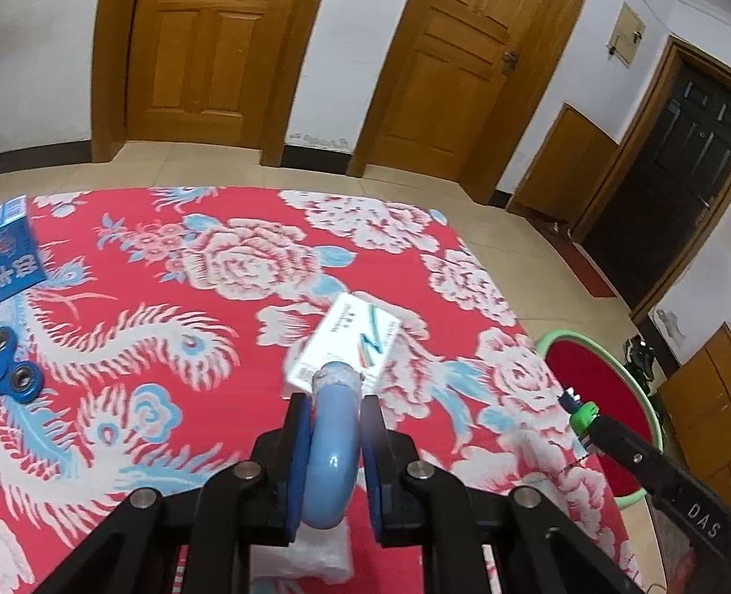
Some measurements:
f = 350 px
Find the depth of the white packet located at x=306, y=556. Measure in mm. 116mm
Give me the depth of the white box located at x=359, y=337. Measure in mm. 227mm
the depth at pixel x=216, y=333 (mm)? 216mm
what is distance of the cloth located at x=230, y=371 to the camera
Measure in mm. 200mm
